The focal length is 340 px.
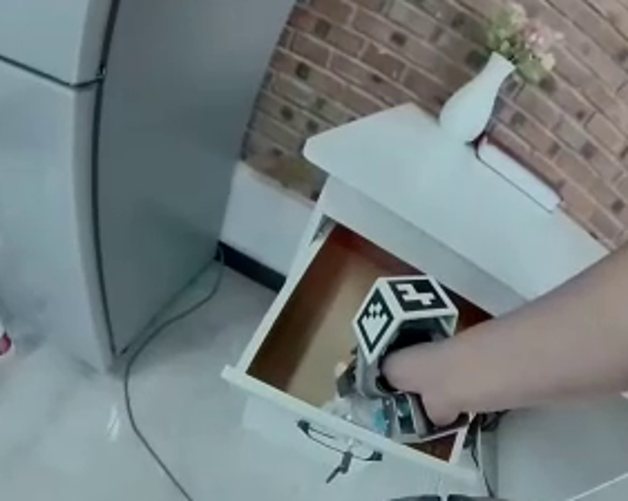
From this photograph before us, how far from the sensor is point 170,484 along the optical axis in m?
0.732

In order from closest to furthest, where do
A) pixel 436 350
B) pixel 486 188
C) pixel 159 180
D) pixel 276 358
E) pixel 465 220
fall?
pixel 436 350, pixel 465 220, pixel 276 358, pixel 486 188, pixel 159 180

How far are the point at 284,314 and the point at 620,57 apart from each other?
1000 millimetres

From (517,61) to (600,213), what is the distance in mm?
520

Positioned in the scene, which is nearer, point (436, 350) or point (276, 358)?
point (436, 350)

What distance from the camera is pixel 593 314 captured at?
0.163 metres

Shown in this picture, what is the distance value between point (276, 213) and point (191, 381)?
1.912 ft

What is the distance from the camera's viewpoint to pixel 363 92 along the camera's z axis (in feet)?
3.112

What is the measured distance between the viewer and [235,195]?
122.4cm

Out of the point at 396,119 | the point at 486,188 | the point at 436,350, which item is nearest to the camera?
the point at 436,350

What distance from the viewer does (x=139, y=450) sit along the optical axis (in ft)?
2.556

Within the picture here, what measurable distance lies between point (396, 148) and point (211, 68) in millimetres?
471

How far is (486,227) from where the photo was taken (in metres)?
0.444

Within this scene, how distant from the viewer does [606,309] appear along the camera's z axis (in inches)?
6.14

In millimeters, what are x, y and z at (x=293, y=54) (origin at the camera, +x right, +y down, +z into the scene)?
(-83, -549, 975)

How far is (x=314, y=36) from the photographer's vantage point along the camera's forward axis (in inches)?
36.74

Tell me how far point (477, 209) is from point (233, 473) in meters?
0.841

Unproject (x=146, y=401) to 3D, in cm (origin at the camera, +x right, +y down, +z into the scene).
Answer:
(-47.3, 37.3, 88.5)

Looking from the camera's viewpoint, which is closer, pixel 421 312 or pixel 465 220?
pixel 421 312

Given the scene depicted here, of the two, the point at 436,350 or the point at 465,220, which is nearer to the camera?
the point at 436,350

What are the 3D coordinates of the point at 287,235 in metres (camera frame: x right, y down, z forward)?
(-0.091, -0.050, 1.230)

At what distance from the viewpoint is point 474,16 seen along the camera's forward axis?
2.457 ft

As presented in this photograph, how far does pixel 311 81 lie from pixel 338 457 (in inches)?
40.19
